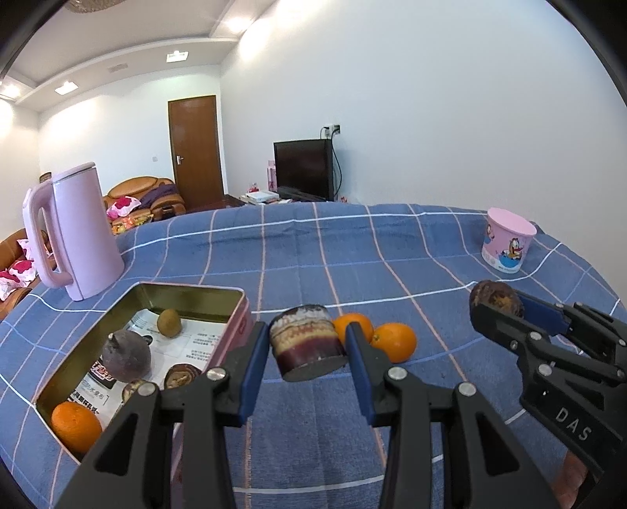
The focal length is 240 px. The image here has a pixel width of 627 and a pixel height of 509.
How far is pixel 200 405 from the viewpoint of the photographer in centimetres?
5.9

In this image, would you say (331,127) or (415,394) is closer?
(415,394)

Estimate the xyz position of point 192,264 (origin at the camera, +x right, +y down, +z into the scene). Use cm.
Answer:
(-18.1, -0.6, 35.2)

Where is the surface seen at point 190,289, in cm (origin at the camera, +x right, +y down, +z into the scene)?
(-11.8, 2.2, 22.3)

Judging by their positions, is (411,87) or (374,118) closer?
(411,87)

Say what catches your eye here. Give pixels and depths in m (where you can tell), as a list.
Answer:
- lidded pink cartoon tub [508, 245]: 0.284 m
- blue checked tablecloth [392, 255]: 0.361 m
- open tin [188, 290]: 0.224 m
- pink kettle [75, 235]
- television [304, 170]: 1.735 m
- blue checked cloth [314, 251]: 0.364 m

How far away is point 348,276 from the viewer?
0.315 metres

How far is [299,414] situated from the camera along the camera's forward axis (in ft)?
0.493

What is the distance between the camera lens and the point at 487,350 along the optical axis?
0.574ft

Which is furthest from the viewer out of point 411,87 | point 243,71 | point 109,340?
point 243,71

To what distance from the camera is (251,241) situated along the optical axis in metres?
0.373

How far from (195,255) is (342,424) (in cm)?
33.2

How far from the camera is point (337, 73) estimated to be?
1.280 metres

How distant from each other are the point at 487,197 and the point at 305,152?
1.276 m

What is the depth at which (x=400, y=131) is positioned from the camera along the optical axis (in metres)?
1.110

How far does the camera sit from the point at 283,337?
0.348 ft

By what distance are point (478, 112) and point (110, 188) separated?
4578 millimetres

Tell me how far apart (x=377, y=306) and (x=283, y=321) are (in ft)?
0.566
